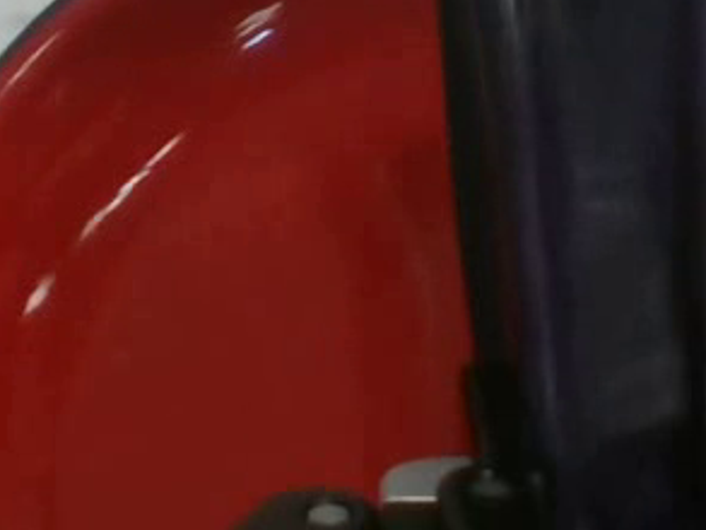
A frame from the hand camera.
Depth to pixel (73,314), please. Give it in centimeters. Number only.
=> 31.1
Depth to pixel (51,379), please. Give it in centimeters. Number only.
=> 31.0
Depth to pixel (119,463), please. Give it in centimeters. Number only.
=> 30.6
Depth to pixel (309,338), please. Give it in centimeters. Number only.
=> 30.2
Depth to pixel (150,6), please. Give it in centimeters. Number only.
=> 28.8
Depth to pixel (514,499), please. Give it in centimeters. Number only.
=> 13.6
